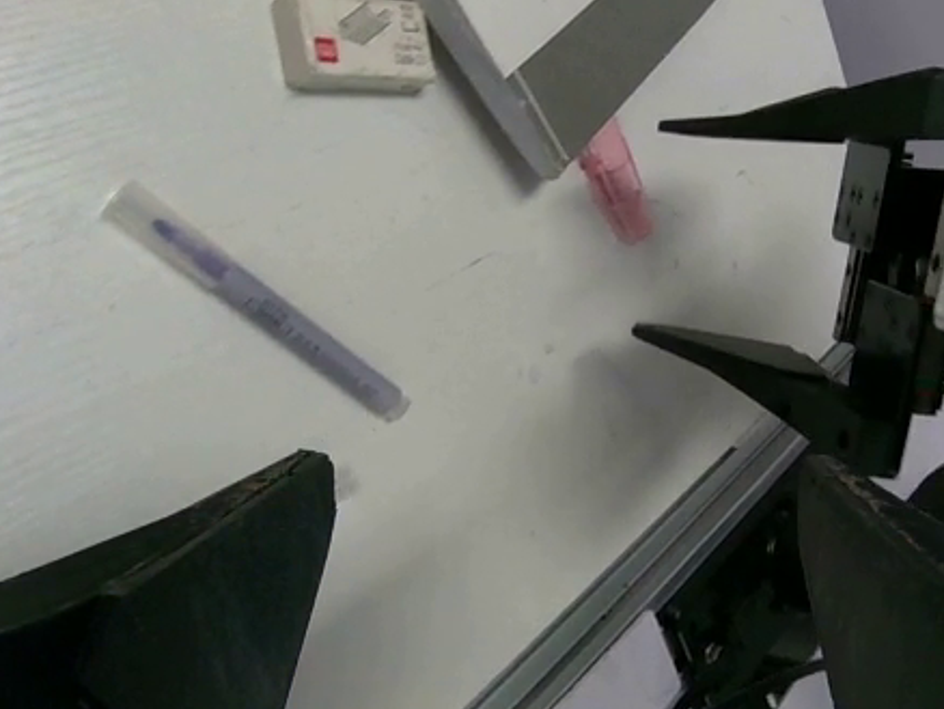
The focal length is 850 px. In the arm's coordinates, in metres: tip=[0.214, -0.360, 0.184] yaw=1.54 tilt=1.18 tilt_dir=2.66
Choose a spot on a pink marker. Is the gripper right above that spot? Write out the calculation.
Pink marker: at (611, 190)
Where the gripper would land: (185, 467)
Error right in the picture ~ 0.179 m
Error up in the picture ~ 0.130 m
Picture right, in the arm's axes = (cos(yaw), sin(yaw)) = (cos(1.54), sin(1.54)) = (0.031, 1.000)
Picture up, in the arm's axes = (-sin(yaw), cos(yaw)) = (-1.000, 0.031)
Move = error right * picture right + error up * picture up = 0.179 * (0.031, 1.000) + 0.130 * (-1.000, 0.031) = (-0.124, 0.183) m
Goal = tip + move = (0.214, -0.360) + (-0.124, 0.183) = (0.090, -0.177) m
Distance to move = sqrt((-0.124)**2 + 0.183**2) = 0.221 m
Lined up (within 0.02 m)? 0.221 >= 0.02, so no
